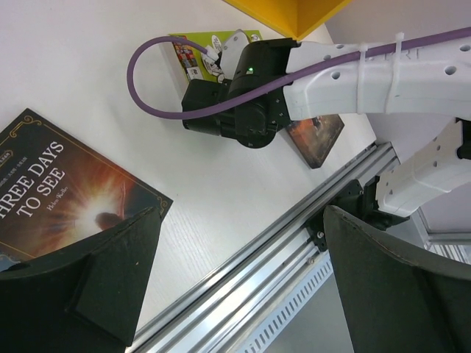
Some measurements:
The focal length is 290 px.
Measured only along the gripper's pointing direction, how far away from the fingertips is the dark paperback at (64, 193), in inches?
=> About 5 in.
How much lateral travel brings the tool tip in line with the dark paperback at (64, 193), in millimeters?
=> Left by 208 mm.
